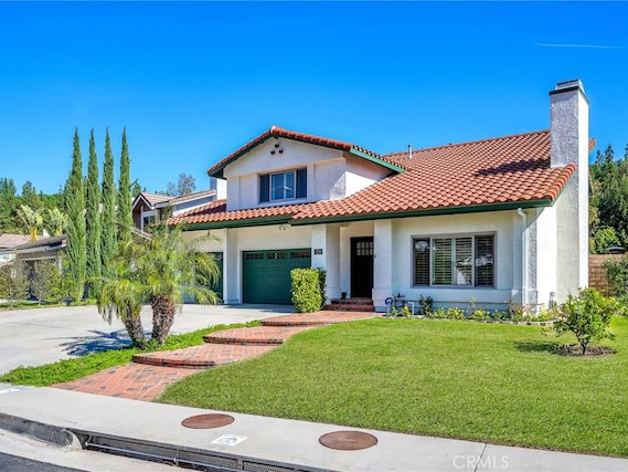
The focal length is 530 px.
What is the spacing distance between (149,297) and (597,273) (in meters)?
14.0

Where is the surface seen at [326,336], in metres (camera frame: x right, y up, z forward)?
(0.28, -2.29, 12.04)

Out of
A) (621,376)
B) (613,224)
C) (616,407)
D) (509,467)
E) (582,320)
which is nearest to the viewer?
(509,467)

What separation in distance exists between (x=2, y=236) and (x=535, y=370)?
6339 cm

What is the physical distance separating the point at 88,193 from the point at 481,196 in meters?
21.5

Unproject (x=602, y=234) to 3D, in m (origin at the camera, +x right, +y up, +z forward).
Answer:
(17.62, 0.07, 32.05)

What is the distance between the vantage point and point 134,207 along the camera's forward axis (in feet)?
118

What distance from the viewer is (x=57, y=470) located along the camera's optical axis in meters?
5.78

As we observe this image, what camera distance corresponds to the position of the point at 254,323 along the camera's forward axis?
49.0 ft

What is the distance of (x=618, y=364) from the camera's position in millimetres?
8483

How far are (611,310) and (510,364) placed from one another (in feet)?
7.87

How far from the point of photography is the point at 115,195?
29.6 m

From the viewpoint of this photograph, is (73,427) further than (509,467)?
Yes

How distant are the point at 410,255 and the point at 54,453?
1195 centimetres

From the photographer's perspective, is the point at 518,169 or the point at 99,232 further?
the point at 99,232

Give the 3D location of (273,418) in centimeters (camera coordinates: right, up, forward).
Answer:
(-53, -237, 688)

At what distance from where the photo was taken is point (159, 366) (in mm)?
10387

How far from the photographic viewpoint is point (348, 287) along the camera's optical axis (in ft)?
61.1

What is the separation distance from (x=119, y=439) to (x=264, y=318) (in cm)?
936

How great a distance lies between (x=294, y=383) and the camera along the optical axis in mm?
8348

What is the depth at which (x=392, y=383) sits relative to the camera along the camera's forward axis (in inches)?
313

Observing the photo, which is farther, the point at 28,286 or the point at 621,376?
the point at 28,286

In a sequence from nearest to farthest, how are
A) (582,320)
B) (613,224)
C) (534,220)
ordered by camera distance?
1. (582,320)
2. (534,220)
3. (613,224)
